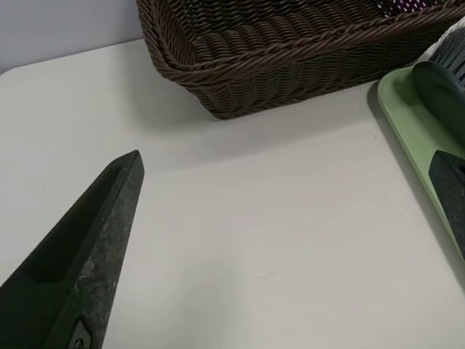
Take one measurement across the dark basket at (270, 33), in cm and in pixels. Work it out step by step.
Actual size ≈ 26.9 cm
Opposite edges: (145, 39), (437, 39)
Apparent size = 437 - 145 = 292 px
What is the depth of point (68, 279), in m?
0.072
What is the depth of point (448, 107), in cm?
34.6
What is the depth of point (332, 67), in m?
0.357
